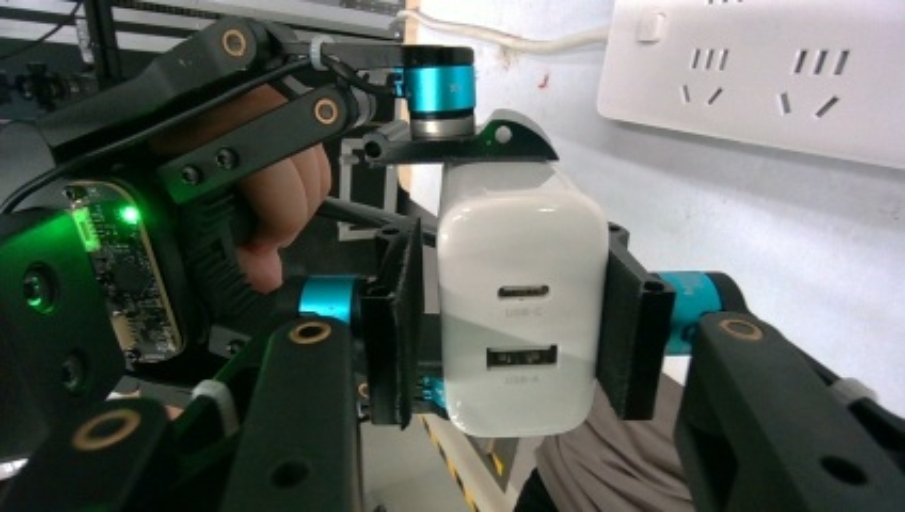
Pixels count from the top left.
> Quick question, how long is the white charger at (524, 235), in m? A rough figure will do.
0.07 m
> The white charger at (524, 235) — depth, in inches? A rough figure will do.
4 in
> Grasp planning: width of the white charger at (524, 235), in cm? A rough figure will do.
3 cm
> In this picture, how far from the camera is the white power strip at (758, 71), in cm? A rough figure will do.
18 cm
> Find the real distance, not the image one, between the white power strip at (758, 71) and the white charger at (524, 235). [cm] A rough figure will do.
15 cm
